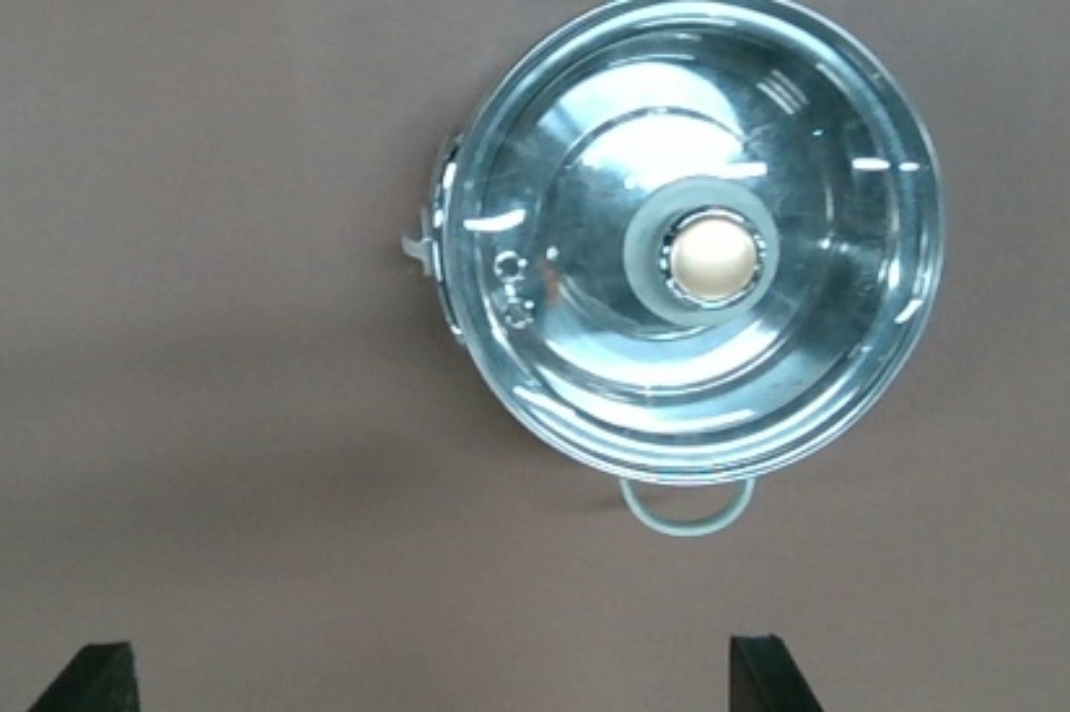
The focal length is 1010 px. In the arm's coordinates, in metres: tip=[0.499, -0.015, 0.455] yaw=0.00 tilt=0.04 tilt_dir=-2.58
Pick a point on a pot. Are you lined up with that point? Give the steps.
Pot: at (682, 236)
Going straight down, the gripper lands at: (496, 313)
Gap right in the image ≈ 0.083 m
Gap up in the image ≈ 0.045 m
Image right, in the arm's axes = (cos(yaw), sin(yaw)) = (cos(0.00), sin(0.00)) = (1.000, 0.000)
Image up, in the arm's axes = (-sin(yaw), cos(yaw)) = (0.000, 1.000)
Move = gap right · image right + gap up · image up = 0.083 · (1.000, 0.000) + 0.045 · (0.000, 1.000) = (0.083, 0.045) m
Goal = tip + move = (0.499, -0.015) + (0.083, 0.045) = (0.582, 0.030) m
Distance to move = √(0.083² + 0.045²) = 0.094 m
Lined up (within 0.02 m)? 0.094 ≥ 0.02, so no
